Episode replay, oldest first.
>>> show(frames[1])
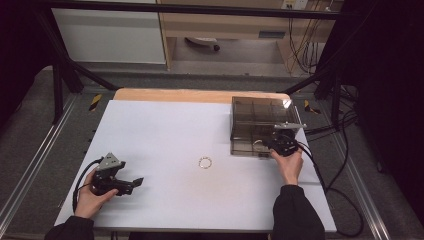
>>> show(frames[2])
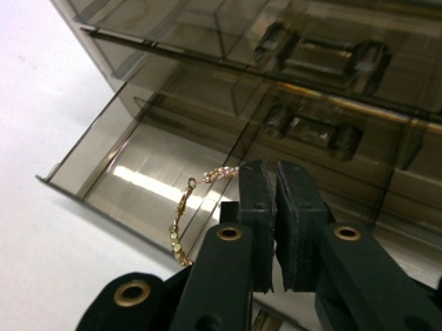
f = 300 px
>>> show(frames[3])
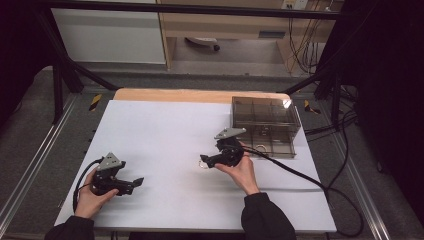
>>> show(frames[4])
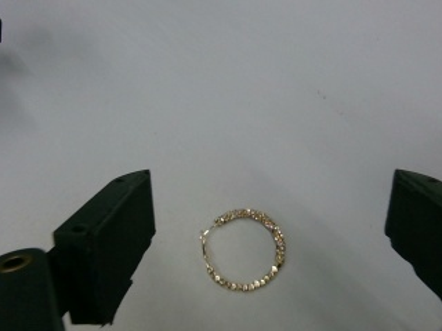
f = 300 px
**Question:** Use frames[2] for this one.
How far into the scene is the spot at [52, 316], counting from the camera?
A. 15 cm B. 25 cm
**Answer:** A

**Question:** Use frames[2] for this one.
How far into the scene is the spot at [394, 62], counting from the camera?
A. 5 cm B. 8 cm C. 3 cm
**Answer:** B

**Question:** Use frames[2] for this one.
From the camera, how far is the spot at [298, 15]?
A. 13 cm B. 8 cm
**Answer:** B

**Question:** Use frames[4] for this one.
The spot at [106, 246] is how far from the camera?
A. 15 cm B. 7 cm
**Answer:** B

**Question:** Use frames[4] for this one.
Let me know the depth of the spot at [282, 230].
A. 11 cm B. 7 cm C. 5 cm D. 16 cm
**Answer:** D

